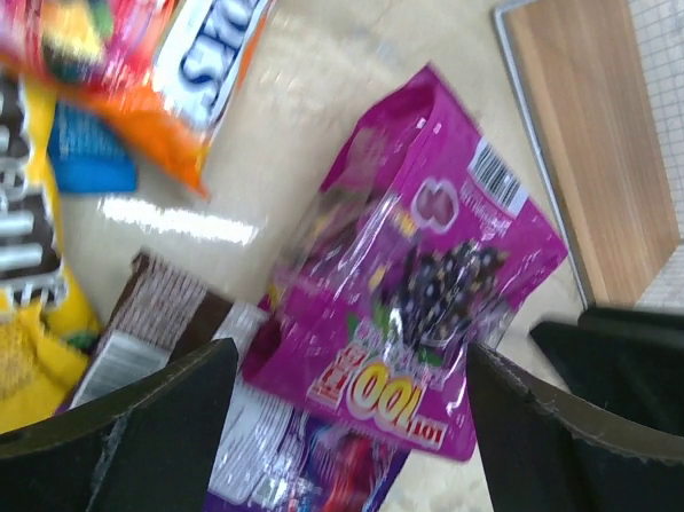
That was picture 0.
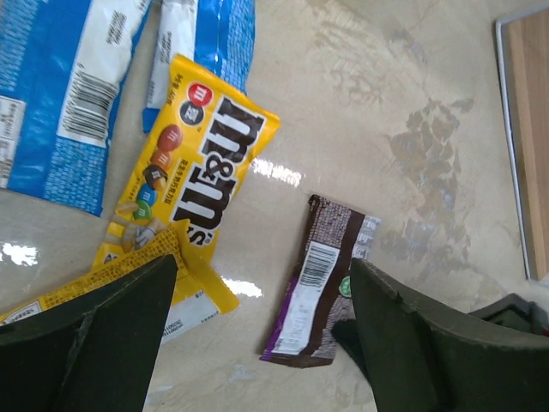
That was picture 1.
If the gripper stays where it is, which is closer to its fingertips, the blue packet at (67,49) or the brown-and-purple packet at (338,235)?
The brown-and-purple packet.

